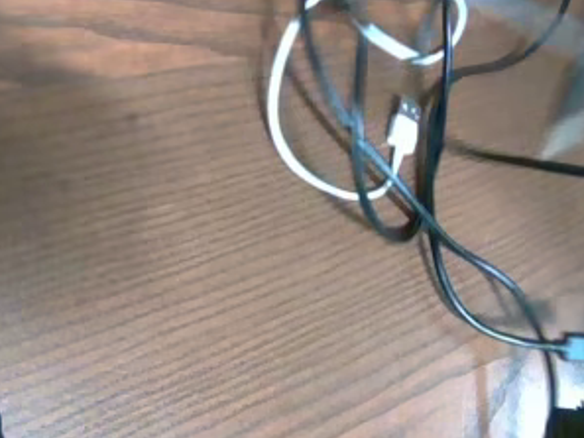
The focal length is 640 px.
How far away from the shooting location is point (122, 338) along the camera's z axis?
8.72 inches

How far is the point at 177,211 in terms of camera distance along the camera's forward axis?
244mm

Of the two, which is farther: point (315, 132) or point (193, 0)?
point (315, 132)

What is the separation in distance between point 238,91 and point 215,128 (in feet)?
0.072

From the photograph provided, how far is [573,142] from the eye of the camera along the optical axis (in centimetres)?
42.9

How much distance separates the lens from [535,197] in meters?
0.391

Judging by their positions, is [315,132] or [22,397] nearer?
[22,397]

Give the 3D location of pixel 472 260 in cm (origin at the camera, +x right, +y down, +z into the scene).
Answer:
(9.5, 2.2, 34.0)

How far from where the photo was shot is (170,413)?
22.7cm

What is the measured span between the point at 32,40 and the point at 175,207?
78 millimetres

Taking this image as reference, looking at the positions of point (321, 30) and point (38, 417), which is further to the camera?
point (321, 30)

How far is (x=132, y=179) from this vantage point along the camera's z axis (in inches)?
9.25

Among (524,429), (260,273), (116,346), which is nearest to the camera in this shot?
(116,346)

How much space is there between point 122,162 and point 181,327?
6.5 cm

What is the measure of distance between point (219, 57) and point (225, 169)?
0.049m

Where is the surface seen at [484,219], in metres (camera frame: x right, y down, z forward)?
(0.106, 0.000, 0.356)

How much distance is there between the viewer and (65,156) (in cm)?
22.1

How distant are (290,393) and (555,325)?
0.638 ft

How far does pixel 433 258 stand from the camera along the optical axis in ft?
1.059

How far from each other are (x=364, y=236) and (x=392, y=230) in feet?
0.062

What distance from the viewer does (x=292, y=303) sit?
0.267m

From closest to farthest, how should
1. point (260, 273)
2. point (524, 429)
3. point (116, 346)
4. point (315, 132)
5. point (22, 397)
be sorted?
point (22, 397)
point (116, 346)
point (260, 273)
point (315, 132)
point (524, 429)

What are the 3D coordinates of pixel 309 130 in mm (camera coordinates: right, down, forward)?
(8, -40, 291)
